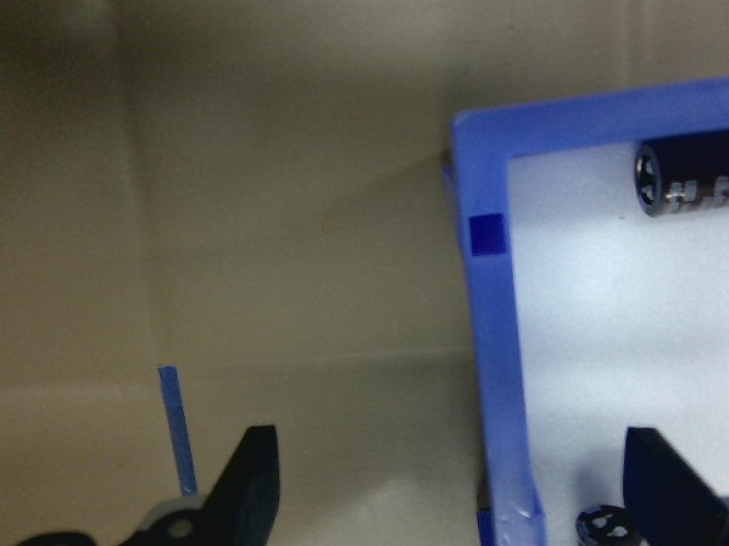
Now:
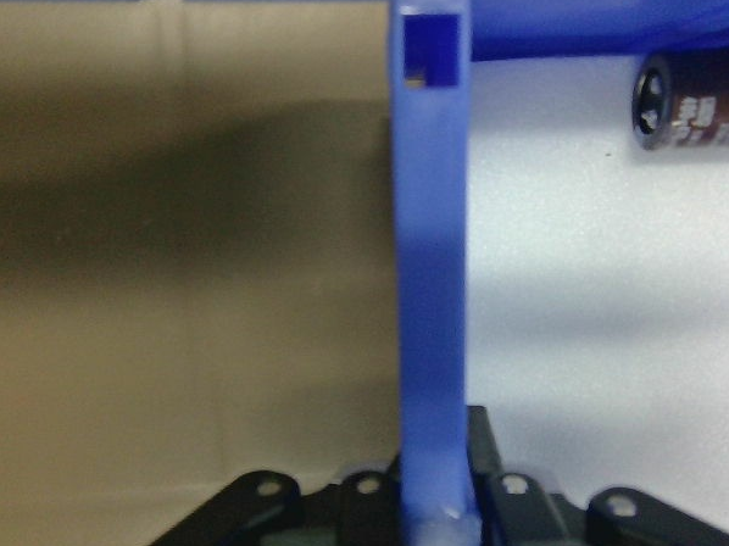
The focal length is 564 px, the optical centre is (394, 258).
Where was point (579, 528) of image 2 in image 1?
on the gripper
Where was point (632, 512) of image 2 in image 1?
on the gripper
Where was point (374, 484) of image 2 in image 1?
on the gripper
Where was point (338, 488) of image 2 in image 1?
on the gripper
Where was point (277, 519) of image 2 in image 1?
on the gripper
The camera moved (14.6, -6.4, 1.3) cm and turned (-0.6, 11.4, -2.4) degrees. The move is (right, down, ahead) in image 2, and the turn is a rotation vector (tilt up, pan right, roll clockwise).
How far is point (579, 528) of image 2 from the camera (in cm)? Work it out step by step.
Same point in image 1: it moves with the camera, so can't triangulate
Depth by eye ≈ 10.0 cm
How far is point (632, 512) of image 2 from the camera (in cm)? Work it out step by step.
Same point in image 1: it moves with the camera, so can't triangulate
Depth by eye ≈ 10.2 cm
